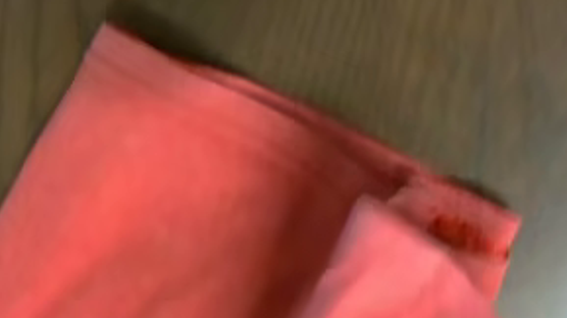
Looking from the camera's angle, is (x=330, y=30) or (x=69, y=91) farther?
(x=69, y=91)

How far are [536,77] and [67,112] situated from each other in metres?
0.194

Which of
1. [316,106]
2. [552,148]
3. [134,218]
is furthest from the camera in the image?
[134,218]

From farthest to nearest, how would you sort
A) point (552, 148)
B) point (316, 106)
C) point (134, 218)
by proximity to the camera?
point (134, 218), point (316, 106), point (552, 148)

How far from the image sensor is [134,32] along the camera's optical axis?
0.269 metres

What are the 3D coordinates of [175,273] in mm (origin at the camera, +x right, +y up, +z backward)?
(-46, -49, -274)

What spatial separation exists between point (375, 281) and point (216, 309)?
70 millimetres

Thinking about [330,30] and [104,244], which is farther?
[104,244]

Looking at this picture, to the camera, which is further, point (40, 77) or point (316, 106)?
point (40, 77)

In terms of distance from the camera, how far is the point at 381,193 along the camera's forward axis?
25.0cm

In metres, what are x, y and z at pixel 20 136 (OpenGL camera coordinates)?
(-0.119, 0.010, -0.288)

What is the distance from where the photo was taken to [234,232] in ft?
0.873

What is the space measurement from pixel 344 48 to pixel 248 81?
0.041 m

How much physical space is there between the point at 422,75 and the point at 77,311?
0.182 metres

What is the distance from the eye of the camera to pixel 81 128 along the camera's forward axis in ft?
0.915

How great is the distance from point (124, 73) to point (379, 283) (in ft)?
0.449

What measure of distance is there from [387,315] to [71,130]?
15.6 cm

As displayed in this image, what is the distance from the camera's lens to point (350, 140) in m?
0.251

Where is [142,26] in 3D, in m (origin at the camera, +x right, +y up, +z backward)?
(-0.060, 0.056, -0.269)

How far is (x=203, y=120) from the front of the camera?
0.265 meters

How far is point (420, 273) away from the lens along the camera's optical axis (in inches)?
9.59

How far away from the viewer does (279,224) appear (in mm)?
261

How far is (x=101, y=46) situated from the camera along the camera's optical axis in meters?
0.272
